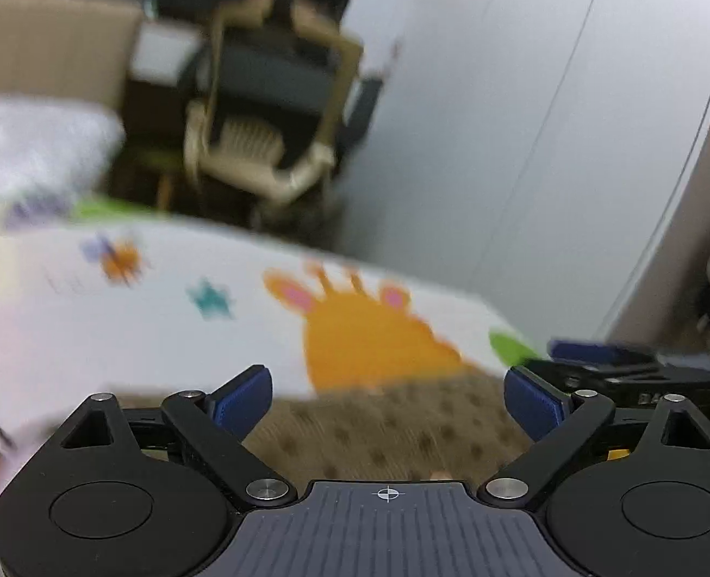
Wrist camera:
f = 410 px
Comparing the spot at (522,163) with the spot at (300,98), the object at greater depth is the spot at (300,98).
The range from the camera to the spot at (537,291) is 864 millimetres.
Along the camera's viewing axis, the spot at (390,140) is 1358 millimetres out.
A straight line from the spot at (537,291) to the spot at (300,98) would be 919 millimetres long.
